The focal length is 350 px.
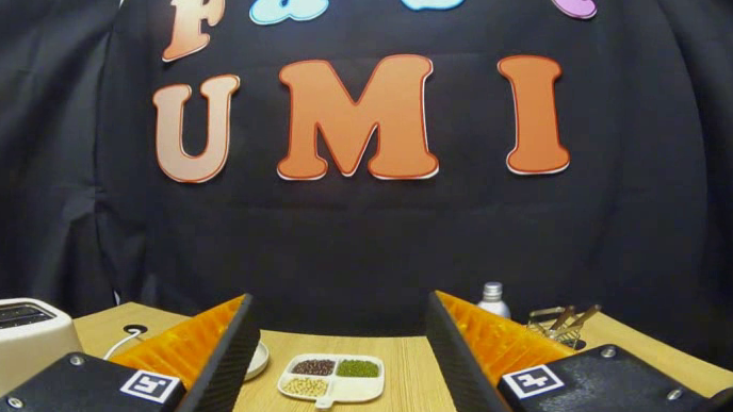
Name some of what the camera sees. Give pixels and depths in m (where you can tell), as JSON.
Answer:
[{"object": "wire rack", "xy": [560, 325]}, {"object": "small white dish", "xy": [256, 360]}, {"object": "white toaster", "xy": [3, 342]}, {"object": "white divided dish", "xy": [331, 379], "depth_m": 0.482}, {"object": "bottle", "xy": [494, 299], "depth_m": 0.465}]

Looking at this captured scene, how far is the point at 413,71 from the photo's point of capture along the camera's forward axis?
29.56 inches

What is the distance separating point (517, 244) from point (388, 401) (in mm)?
476

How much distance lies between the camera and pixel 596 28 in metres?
0.688

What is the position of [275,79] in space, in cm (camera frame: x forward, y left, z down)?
(80.9, 23.0, -36.4)

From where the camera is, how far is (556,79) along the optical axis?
71.1 centimetres

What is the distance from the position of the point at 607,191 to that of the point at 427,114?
0.494 metres

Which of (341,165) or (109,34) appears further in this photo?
(109,34)

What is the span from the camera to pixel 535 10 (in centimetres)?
71.2

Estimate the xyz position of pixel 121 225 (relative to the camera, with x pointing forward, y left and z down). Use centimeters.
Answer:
(91.5, 76.4, 10.1)

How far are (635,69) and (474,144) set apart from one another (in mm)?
565

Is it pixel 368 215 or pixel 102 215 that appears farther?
pixel 102 215

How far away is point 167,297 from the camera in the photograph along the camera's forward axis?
91.6 centimetres

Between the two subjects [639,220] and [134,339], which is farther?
[639,220]

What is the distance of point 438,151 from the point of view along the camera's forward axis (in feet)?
2.463

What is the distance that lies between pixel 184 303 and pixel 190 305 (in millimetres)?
20

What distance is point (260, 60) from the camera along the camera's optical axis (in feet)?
2.683

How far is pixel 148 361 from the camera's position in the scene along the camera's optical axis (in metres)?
0.083
